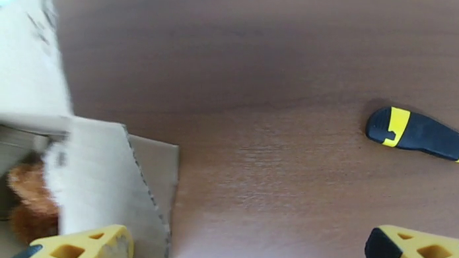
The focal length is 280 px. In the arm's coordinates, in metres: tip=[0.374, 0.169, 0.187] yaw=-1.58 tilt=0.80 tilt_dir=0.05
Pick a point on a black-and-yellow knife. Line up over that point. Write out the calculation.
Black-and-yellow knife: at (393, 127)
Going straight down, the gripper lands at: (270, 210)
Offset right in the picture ≈ 0.122 m
Offset up in the picture ≈ 0.071 m
Picture right, in the arm's axes = (cos(yaw), sin(yaw)) = (cos(-1.58), sin(-1.58)) = (-0.009, -1.000)
Picture up, in the arm's axes = (-sin(yaw), cos(yaw)) = (1.000, -0.009)
Move = offset right × picture right + offset up × picture up = 0.122 × (-0.009, -1.000) + 0.071 × (1.000, -0.009) = (0.070, -0.123) m
Target = tip + move = (0.374, 0.169) + (0.070, -0.123) = (0.444, 0.046) m
Length of the move = √(0.070² + (-0.123)²) = 0.142 m
Lined up before the move (within 0.02 m)? 0.142 ≥ 0.02, so no
